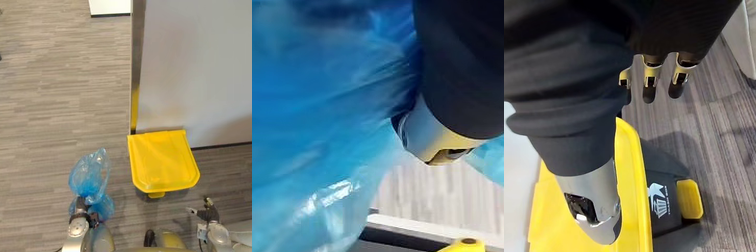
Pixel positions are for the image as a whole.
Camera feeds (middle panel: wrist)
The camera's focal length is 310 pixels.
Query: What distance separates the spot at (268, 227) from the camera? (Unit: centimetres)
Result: 14.7 centimetres
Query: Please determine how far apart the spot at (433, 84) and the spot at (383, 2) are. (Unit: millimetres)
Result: 33 millimetres
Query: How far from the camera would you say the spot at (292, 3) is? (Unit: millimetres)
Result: 102 millimetres
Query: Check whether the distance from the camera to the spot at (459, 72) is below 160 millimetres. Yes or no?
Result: yes
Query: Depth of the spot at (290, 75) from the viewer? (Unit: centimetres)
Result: 11.5 centimetres
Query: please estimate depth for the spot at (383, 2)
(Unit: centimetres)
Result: 10.2 centimetres
